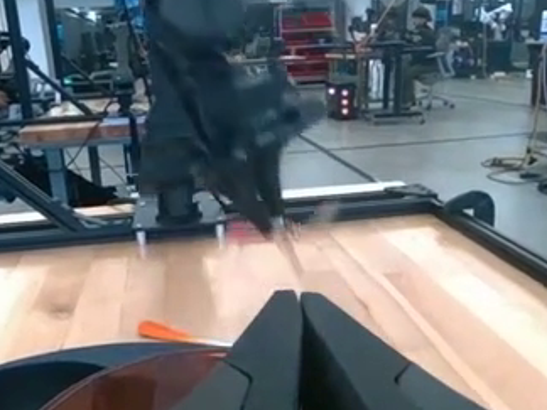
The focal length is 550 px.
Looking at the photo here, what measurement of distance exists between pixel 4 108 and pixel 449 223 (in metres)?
1.83

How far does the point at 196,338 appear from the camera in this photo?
491 mm

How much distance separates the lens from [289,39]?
4866 millimetres

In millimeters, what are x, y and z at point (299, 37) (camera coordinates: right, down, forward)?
(221, -1467, 4879)

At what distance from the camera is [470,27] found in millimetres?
5054

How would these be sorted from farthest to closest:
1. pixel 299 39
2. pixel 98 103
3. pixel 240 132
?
1. pixel 299 39
2. pixel 98 103
3. pixel 240 132

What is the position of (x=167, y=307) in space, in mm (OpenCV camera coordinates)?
(-110, 107, 555)

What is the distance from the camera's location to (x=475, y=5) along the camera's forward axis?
5.01 meters

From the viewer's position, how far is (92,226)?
0.76 meters

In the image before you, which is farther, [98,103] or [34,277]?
[98,103]

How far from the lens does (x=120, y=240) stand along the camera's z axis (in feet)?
2.48

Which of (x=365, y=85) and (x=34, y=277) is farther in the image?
(x=365, y=85)

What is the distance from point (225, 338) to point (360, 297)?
0.15 m

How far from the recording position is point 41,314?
55.3 centimetres

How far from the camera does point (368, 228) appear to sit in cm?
74.7

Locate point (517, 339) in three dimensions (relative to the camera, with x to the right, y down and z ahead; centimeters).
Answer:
(20.6, 11.5, 46.6)

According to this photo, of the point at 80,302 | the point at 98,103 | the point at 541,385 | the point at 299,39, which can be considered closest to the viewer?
the point at 541,385

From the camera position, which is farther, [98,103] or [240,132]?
[98,103]

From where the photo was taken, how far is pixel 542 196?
349.5 cm

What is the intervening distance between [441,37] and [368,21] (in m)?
0.69

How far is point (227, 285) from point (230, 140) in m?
0.19

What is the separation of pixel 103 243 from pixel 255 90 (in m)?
0.38

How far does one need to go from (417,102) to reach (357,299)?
16.144ft
